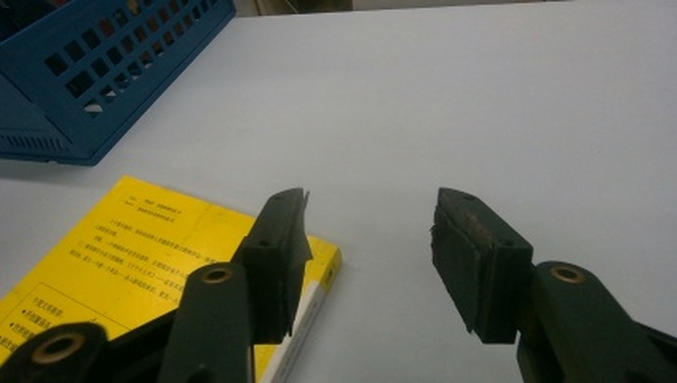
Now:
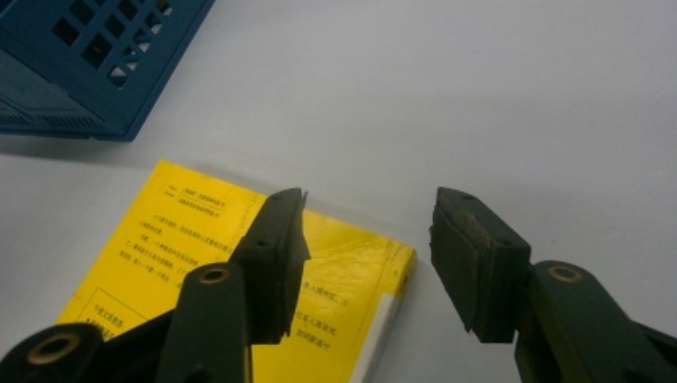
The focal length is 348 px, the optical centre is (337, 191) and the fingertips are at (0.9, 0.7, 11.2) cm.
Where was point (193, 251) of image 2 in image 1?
[145, 249]
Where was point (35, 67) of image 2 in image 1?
[21, 87]
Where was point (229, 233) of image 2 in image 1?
[182, 235]
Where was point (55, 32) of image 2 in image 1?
[46, 63]
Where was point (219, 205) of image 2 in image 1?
[175, 212]
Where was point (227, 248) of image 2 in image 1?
[178, 246]
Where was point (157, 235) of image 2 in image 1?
[111, 236]
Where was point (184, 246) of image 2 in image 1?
[137, 245]
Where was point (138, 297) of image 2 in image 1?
[83, 290]
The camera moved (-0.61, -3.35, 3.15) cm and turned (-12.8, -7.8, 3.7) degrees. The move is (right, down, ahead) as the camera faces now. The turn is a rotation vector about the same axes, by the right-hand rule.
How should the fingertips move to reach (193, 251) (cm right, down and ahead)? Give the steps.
Match in image 1: (145, 249)
Lens distortion: small
Corrected for the turn = (145, 249) rotated by (12.8, 7.8, -3.7) degrees = (207, 179)
Disparity in y = 179 - 251 = -72 px
Pixels from centre = 179 - 191 = -12 px
Depth = (focal length * move down - pixels from centre * move ahead) / disparity = (348 * (-3.35) - (-12) * 3.15) / (-72) = (-1165.8 - (-37.8)) / (-72) = -1128 / (-72) = 15.7 cm
Right of the camera = (x - centre x) * depth / focal length = (193 - 337) * 15.7 / 348 = -6.5 cm
Down from the camera = (y - centre y) * depth / focal length = (251 - 191) * 15.7 / 348 = 2.7 cm
From the fingertips = (right, down, depth) - fingertips = (-6.5, 2.7, 15.7) - (0.9, 0.7, 11.2) = (-7.4, 2.0, 4.5) cm
Would closing now pinch that exact spot? no
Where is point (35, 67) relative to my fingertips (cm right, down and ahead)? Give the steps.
Match in image 1: (21, 87)
Lens distortion: small
Corrected for the turn = (21, 87) rotated by (12.8, 7.8, -3.7) degrees = (69, 32)
Disparity in y = 32 - 67 = -35 px
Pixels from centre = 32 - 191 = -159 px
Depth = (focal length * move down - pixels from centre * move ahead) / disparity = (348 * (-3.35) - (-159) * 3.15) / (-35) = (-1165.8 - (-500.85)) / (-35) = -664.95 / (-35) = 19.0 cm
Right of the camera ~ -16.6 cm
Down from the camera ~ -6.9 cm
From the fingertips = (right, down, depth) - fingertips = (-16.6, -6.9, 19.0) - (0.9, 0.7, 11.2) = (-17.5, -7.6, 7.8) cm
Would closing now pinch that exact spot? no
